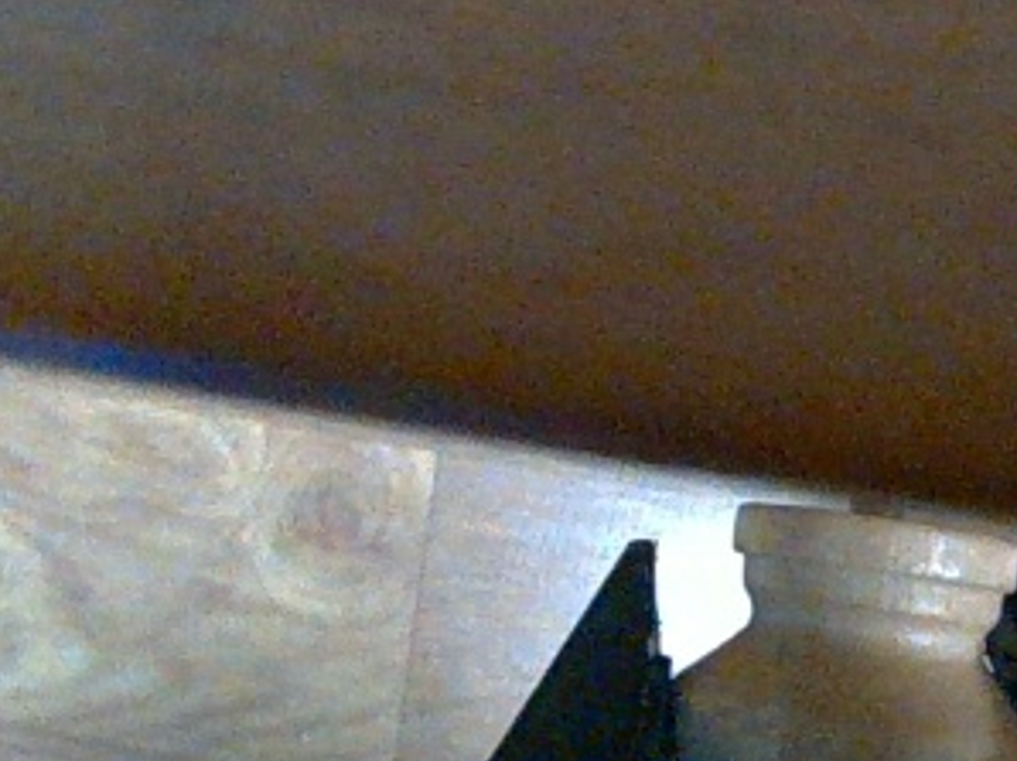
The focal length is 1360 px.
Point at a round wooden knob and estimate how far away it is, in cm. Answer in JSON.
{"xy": [848, 721], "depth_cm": 7.9}
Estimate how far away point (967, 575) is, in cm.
8.4
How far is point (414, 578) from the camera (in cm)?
41.5
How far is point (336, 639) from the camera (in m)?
0.41
